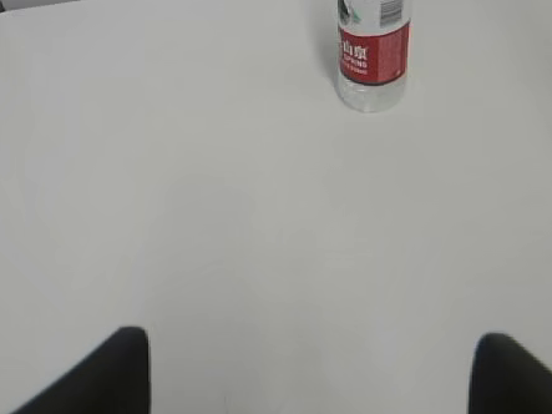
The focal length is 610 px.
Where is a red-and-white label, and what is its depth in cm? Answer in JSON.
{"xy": [374, 23], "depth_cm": 48.2}
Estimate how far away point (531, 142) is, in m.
0.51
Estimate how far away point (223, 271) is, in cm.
45.4
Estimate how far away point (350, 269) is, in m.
0.44
